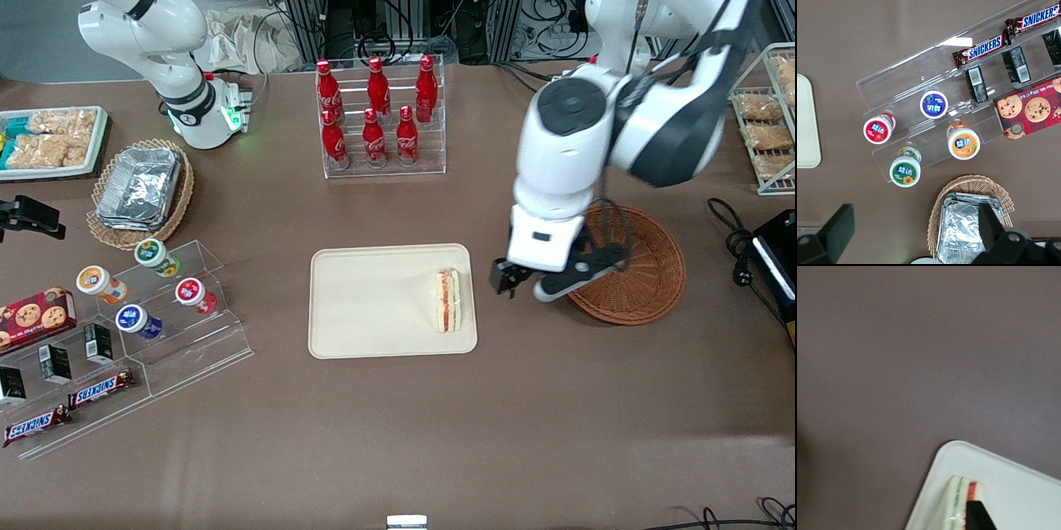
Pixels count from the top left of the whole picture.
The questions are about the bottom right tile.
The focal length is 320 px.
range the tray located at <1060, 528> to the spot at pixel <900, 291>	43.9 centimetres.
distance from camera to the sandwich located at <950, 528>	48.3 centimetres.
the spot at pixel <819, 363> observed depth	49.3 centimetres.
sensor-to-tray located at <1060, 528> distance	49.7 centimetres.
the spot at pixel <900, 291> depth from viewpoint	50.8 centimetres.
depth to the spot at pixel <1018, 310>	51.8 centimetres.
